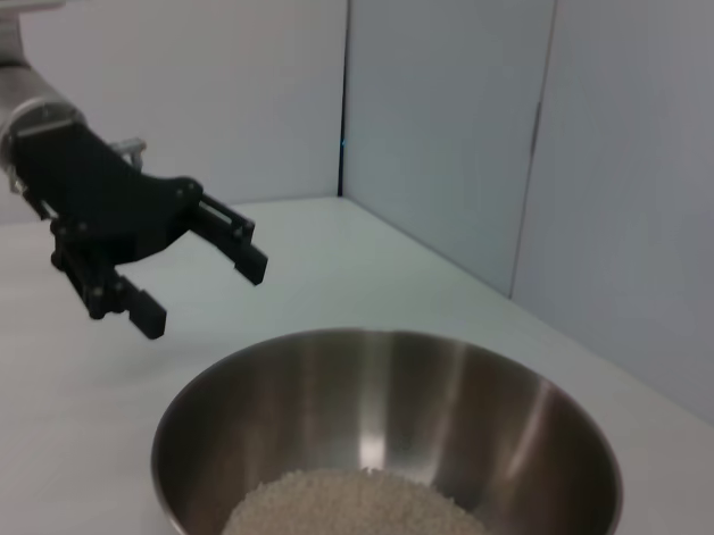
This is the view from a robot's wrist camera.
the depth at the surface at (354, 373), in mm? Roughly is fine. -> 442 mm
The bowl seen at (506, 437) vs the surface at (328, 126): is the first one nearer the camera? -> Yes
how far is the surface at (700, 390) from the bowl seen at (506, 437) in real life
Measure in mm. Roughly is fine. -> 212 mm
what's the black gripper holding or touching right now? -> it isn't holding or touching anything.
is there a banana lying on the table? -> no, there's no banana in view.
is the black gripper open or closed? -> it's open
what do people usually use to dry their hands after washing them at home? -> a hand towel
